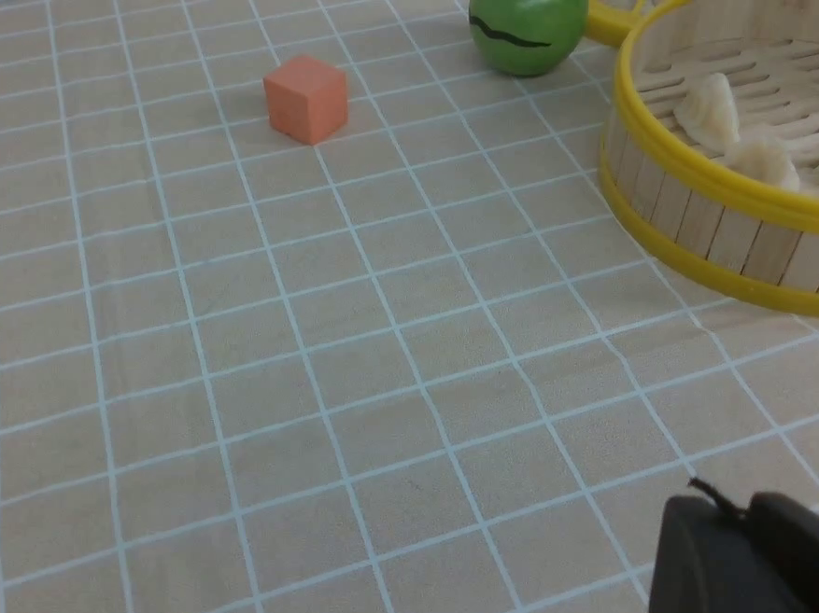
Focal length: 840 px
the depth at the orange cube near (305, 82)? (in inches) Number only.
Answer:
19.7
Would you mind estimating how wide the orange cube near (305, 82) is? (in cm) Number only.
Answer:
4.8
